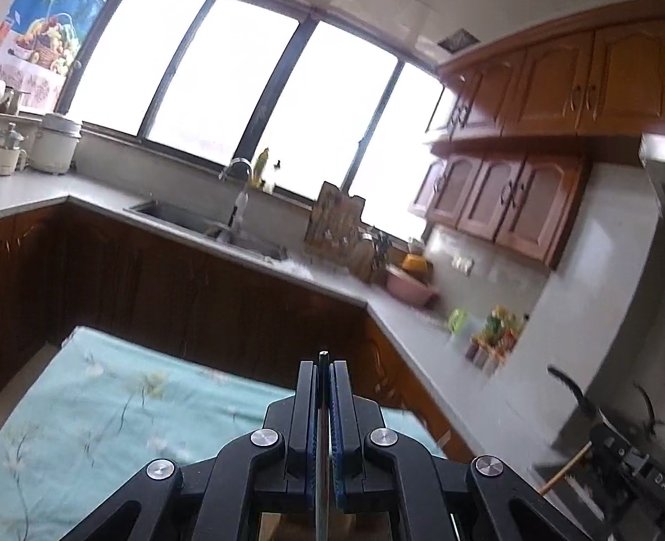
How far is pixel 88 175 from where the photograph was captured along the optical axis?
152.7 cm

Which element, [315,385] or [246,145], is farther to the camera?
[246,145]

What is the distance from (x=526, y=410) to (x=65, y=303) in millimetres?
1861

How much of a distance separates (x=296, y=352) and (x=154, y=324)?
0.595 metres

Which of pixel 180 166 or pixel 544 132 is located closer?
pixel 544 132

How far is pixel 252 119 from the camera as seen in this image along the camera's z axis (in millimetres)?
1658

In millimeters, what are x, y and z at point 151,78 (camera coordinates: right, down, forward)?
(-1006, -1100, 1490)

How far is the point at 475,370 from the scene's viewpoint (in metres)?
1.117

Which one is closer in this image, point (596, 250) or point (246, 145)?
point (596, 250)

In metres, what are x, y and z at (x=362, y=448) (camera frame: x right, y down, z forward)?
(0.008, 0.044, 0.076)

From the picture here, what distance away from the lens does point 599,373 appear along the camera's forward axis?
70.7 cm

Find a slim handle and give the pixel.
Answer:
(321, 530)

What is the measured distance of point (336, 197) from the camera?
69.71 inches

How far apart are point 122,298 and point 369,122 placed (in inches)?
60.60

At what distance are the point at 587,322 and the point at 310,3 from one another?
1953 mm

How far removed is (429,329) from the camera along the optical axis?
4.618 feet

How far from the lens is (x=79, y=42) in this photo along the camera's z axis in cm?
121.4

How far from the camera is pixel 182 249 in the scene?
119.2 centimetres
